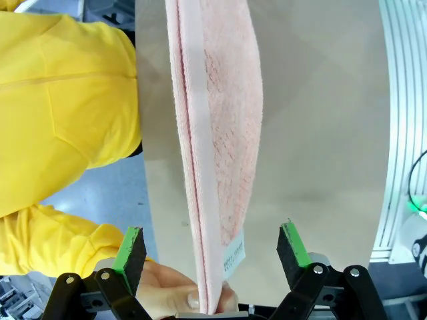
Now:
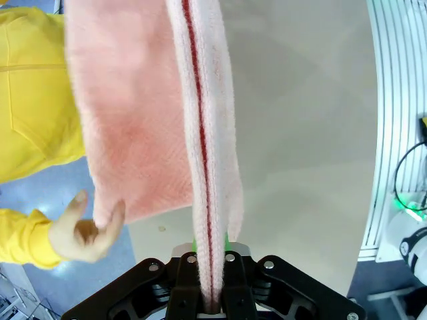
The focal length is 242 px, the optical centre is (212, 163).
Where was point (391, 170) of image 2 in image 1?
[406, 172]
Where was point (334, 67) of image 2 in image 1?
[349, 73]
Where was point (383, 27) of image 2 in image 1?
[398, 33]
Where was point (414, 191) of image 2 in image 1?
out of view
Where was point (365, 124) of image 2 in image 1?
[378, 127]
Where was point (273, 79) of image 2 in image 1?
[291, 85]
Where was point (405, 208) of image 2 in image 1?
[419, 210]
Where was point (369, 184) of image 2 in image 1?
[382, 185]
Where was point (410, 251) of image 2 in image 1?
[421, 252]
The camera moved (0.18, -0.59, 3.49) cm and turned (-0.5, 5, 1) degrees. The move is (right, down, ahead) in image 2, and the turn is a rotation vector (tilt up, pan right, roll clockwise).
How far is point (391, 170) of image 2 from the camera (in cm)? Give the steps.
Same point in image 1: (406, 172)
Lens distortion: too large to triangulate
Depth by eye ≈ 55.9 cm
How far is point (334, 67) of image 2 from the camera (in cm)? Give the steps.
Same point in image 1: (349, 73)
Lens distortion: too large to triangulate
Depth by eye ≈ 41.4 cm
